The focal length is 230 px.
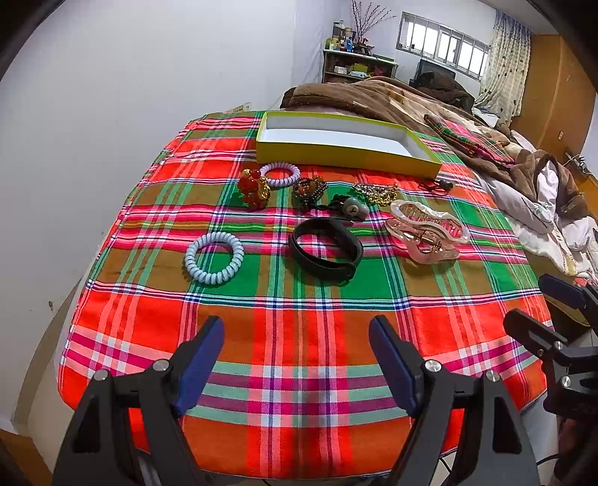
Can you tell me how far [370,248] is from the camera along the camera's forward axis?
207mm

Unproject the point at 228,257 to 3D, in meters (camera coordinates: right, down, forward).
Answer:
(-0.058, 0.000, 0.194)

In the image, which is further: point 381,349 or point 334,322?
point 334,322

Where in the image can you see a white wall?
(112,112)

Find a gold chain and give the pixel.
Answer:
[375, 193]

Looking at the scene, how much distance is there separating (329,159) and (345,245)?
0.15 meters

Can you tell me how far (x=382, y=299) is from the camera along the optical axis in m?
0.17

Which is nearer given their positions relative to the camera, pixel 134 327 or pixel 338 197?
pixel 134 327

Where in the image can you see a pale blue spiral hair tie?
[213,258]

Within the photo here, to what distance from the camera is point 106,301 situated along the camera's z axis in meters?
0.15

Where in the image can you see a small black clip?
[437, 184]

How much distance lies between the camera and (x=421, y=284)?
0.18 metres

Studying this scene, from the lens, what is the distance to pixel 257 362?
141 millimetres

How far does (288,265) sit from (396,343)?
0.12 m

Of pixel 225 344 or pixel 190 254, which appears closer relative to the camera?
pixel 225 344

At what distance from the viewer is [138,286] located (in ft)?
0.55

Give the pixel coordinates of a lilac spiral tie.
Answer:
(280, 174)

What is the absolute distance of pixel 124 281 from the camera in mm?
168

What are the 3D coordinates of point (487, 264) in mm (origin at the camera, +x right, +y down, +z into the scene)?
(228, 9, 202)

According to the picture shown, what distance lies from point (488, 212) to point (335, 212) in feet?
0.89

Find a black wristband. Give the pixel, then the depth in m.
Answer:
(326, 249), 0.205 m

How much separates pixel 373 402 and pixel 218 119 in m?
0.53

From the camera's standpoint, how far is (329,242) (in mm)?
211
